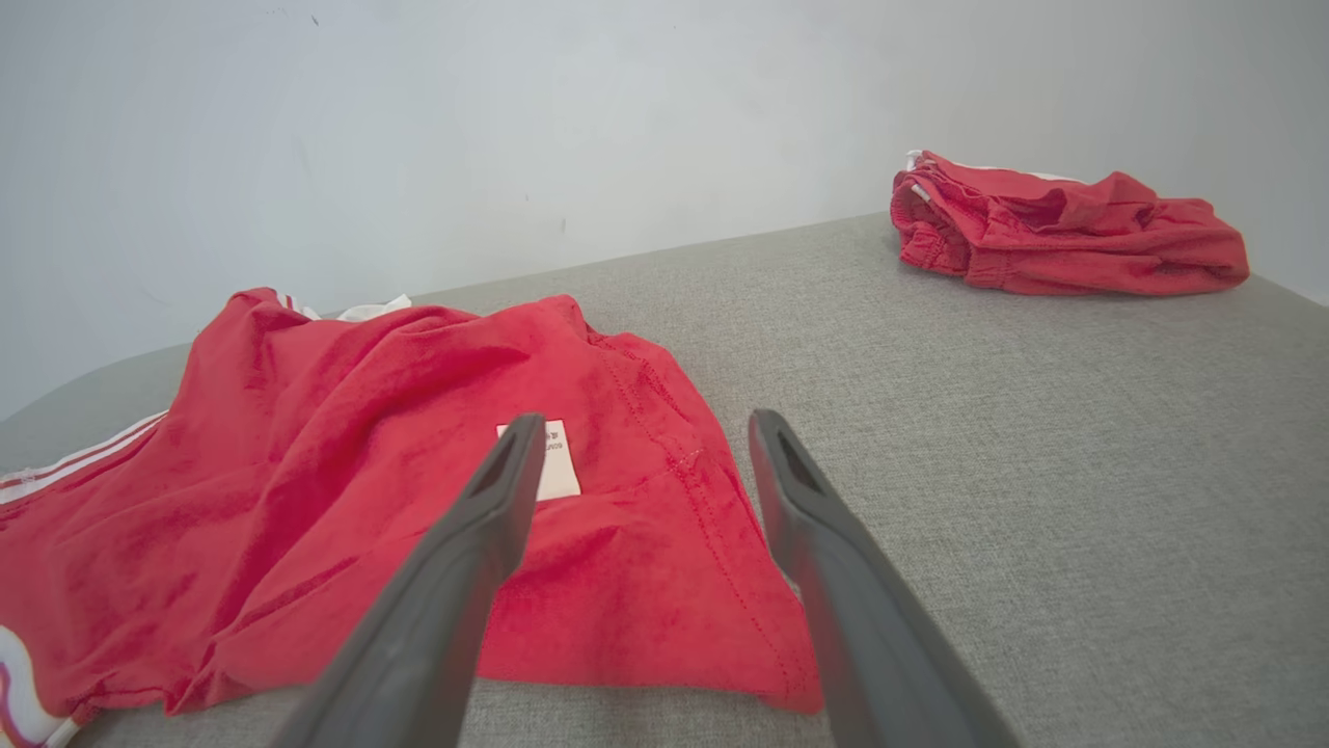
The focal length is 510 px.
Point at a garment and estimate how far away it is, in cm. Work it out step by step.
Pixel: (1026, 232)
Opposite edges: (1063, 294), (1076, 181)
Apparent span = sqrt((1076 - 1063)^2 + (294 - 181)^2) = 114 px
True span ≈ 5.7 cm
Distance from the camera = focal length * true span / apparent span = 510 * 5.7 / 114 = 25.5 cm
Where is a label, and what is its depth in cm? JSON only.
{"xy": [561, 484], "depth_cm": 18.9}
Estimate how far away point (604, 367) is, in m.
0.239
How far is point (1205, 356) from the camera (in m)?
0.219
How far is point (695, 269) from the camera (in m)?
0.386
